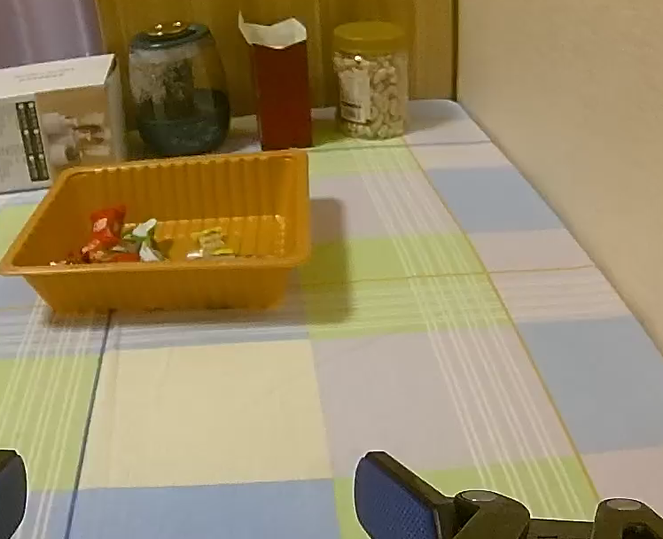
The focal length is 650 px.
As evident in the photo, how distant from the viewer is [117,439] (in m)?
0.452

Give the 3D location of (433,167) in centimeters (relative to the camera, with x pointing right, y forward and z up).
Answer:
(12.7, 80.3, 12.3)

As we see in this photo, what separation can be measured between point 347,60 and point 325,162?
13.9 centimetres

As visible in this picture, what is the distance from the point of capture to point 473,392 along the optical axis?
49.3 cm

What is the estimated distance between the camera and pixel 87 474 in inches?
16.60

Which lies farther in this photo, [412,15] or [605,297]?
[412,15]

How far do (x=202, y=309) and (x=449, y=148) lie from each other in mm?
427

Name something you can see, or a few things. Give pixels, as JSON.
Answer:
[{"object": "orange plastic tray", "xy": [282, 214]}]

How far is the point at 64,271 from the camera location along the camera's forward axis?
52.1 centimetres

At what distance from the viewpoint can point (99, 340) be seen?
54.4 centimetres

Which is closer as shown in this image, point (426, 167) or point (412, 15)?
point (426, 167)

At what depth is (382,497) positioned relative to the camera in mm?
118

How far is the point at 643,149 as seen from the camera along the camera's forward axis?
532 mm

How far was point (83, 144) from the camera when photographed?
76.9cm

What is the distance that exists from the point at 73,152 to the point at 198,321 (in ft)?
1.136

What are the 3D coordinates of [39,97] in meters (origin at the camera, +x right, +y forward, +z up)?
(-0.342, 0.724, 0.212)

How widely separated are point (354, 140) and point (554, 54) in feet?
1.006

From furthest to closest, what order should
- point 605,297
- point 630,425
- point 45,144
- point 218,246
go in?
1. point 45,144
2. point 218,246
3. point 605,297
4. point 630,425
